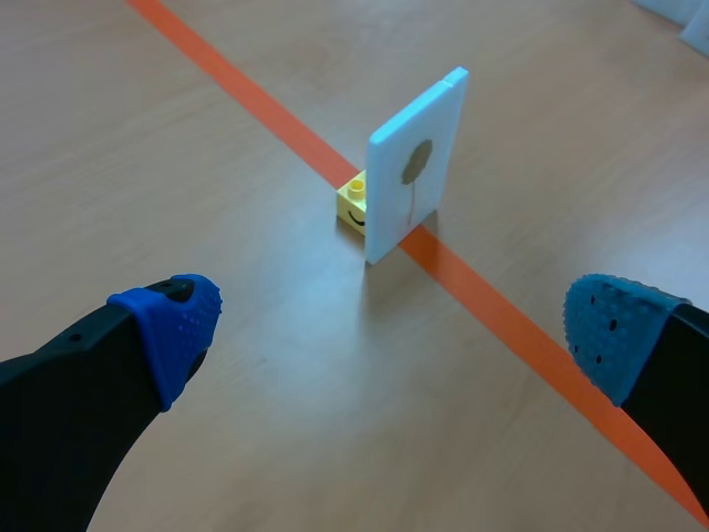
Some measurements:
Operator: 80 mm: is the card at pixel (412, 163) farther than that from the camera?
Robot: Yes.
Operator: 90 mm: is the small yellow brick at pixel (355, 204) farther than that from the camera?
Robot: Yes.
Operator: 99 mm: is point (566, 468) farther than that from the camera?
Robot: Yes.
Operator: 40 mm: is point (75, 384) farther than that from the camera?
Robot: Yes.
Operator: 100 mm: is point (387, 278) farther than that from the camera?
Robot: Yes.
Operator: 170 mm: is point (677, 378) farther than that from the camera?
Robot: No.
